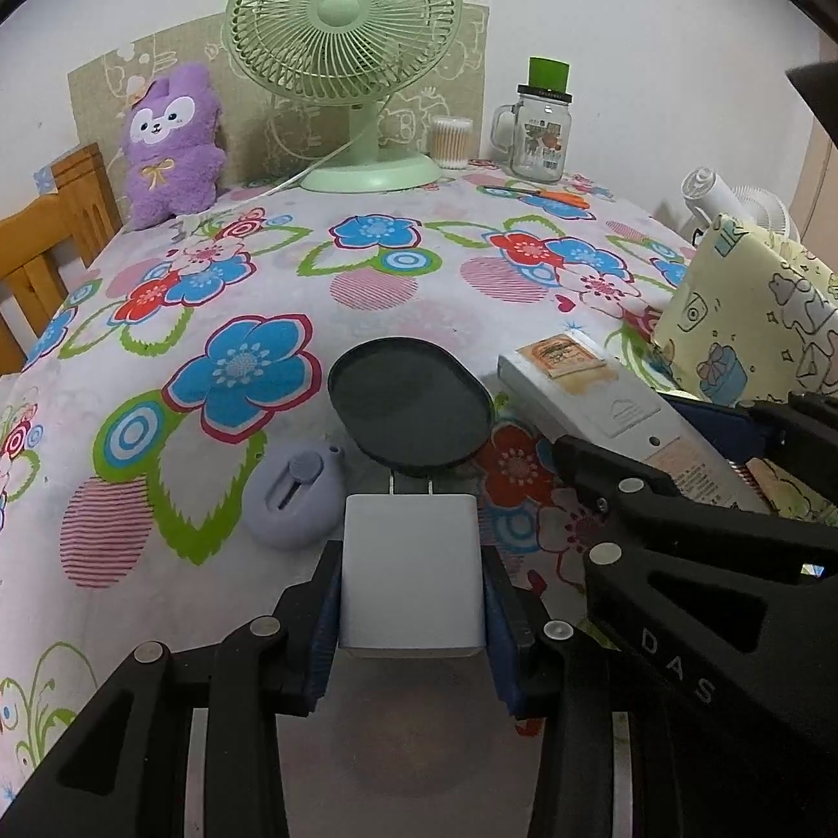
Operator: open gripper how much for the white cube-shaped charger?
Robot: 4 centimeters
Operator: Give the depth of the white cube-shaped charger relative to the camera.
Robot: 10 centimeters
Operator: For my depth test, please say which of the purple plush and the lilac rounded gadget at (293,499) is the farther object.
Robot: the purple plush
